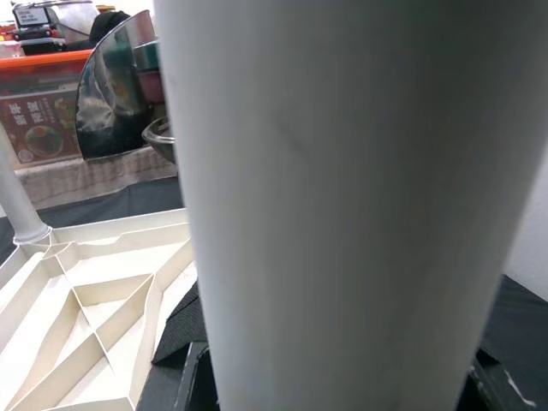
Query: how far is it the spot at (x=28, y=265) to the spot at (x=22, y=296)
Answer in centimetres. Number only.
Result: 6.1
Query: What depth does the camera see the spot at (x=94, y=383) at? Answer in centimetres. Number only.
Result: 31.4
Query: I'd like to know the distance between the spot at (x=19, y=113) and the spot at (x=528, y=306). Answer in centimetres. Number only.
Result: 107.2
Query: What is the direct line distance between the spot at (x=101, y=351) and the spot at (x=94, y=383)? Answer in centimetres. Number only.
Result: 3.2
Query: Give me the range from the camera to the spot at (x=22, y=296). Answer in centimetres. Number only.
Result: 42.3
